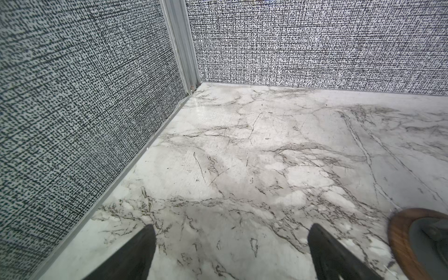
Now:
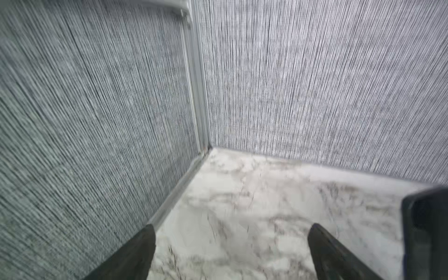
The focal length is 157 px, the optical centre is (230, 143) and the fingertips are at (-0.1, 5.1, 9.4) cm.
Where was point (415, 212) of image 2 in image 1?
out of view
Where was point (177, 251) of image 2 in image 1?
[153, 193]
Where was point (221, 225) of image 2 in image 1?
[211, 161]
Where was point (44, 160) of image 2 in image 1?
out of view
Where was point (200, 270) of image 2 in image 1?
[182, 213]
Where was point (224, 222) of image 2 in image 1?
[215, 158]
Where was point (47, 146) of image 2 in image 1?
out of view
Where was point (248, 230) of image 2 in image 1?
[247, 164]
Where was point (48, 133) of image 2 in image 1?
out of view
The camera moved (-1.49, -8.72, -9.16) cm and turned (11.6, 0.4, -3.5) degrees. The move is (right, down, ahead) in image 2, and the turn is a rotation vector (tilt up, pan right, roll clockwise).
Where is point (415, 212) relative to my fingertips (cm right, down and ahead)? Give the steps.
In image 1: out of view, so can't triangulate
Depth ≈ 16.0 cm
Right of the camera ≈ 19.0 cm
Down from the camera ≈ 6.5 cm
From the fingertips = (right, down, depth) − fingertips = (19.0, 6.5, 16.0) − (-0.1, 5.1, 9.4) = (19.1, 1.4, 6.6) cm
Between the fingers? no
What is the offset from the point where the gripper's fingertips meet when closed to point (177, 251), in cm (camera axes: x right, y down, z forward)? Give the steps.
In image 1: (153, 193)
Lens distortion: small
With the camera's turn undone = (153, 193) rotated by (-11.6, -0.4, 3.5) degrees = (140, 226)
Shift in x = 140 − 177 = -37 px
Pixels from centre = 140 − 230 = -90 px
Depth = (focal length × move right − pixels from centre × move ahead) ÷ shift = (157 × (-1.49) − (-90) × (-9.16)) ÷ (-37) = (-233.93 − 824.4) ÷ (-37) = -1058.33 ÷ (-37) = 28.6 cm
Right of the camera ≈ -9.7 cm
Down from the camera ≈ 18.5 cm
From the fingertips = (right, down, depth) − fingertips = (-9.7, 18.5, 28.6) − (-0.1, 5.1, 9.4) = (-9.6, 13.4, 19.2) cm
Between the fingers? no
